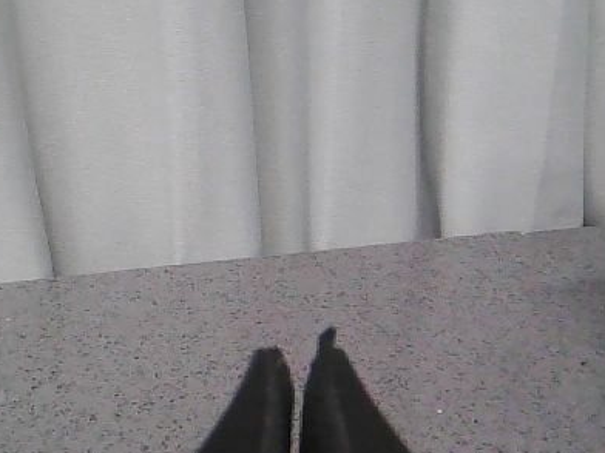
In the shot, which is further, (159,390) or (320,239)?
(320,239)

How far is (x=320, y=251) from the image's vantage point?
0.608m

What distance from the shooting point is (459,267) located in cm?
59.1

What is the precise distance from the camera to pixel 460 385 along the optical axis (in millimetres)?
467

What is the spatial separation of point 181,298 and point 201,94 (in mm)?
146

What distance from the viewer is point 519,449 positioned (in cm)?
42.0

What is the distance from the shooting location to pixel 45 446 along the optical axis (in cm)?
41.6

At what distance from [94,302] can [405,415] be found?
0.758 ft

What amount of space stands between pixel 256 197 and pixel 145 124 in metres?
0.100

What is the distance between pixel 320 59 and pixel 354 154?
8.2 cm

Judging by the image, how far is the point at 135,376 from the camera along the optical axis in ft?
1.535

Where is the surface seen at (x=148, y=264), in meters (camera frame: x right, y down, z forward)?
(-0.120, 0.029, 0.598)

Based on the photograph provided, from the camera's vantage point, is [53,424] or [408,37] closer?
[53,424]

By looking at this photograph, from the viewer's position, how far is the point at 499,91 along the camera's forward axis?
582 millimetres

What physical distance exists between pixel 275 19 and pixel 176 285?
0.207 meters

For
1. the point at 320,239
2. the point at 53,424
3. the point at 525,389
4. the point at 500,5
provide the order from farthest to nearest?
the point at 320,239 → the point at 500,5 → the point at 525,389 → the point at 53,424

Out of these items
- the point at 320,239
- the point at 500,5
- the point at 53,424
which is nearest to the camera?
the point at 53,424

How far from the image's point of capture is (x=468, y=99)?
0.586m

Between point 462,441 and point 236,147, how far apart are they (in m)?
0.251

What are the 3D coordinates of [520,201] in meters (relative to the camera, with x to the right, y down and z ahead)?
(0.181, -0.021, 0.633)

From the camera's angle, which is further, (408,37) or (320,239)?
(320,239)

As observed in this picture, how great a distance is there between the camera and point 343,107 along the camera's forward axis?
0.568 meters

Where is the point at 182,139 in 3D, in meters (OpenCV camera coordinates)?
(-0.083, -0.060, 0.523)
